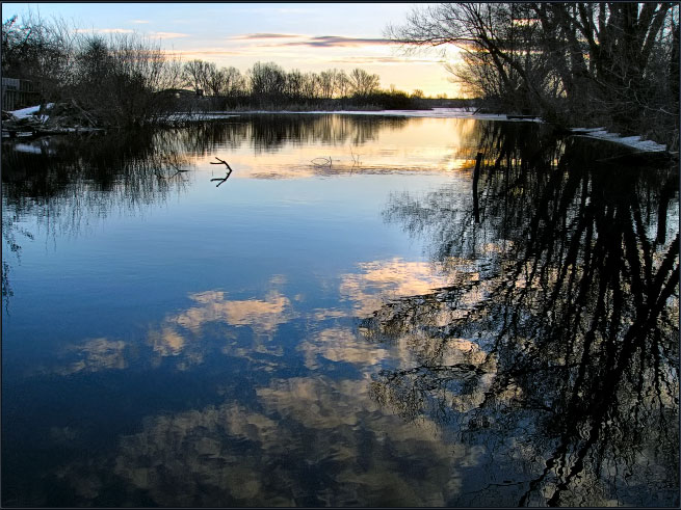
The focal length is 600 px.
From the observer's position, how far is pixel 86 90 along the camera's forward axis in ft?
127

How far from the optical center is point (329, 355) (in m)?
5.73

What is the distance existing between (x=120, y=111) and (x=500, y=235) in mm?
35697

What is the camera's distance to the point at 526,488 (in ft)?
12.5

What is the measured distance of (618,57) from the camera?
57.9 ft

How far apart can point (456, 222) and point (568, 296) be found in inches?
186

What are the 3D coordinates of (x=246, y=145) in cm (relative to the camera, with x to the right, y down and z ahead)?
(-487, -568, 3137)

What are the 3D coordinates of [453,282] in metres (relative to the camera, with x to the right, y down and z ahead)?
(1.53, 0.36, 8.12)

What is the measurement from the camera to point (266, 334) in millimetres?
6191

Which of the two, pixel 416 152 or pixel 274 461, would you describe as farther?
pixel 416 152

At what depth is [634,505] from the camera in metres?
3.71

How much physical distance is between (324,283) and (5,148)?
22.7 metres

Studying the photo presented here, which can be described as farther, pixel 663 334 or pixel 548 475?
pixel 663 334

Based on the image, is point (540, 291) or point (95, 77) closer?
point (540, 291)

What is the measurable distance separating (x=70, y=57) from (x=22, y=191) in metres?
31.0

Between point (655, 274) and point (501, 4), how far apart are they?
2736cm

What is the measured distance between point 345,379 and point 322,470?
1360 millimetres

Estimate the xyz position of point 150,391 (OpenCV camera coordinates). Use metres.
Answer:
(-1.59, 1.13, 5.02)

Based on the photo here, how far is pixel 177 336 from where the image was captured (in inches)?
242

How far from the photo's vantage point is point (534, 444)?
4320 mm

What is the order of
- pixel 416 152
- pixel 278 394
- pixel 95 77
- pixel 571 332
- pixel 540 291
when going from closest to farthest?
1. pixel 278 394
2. pixel 571 332
3. pixel 540 291
4. pixel 416 152
5. pixel 95 77

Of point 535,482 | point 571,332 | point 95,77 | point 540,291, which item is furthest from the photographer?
point 95,77

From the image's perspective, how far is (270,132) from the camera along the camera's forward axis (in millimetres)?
43125
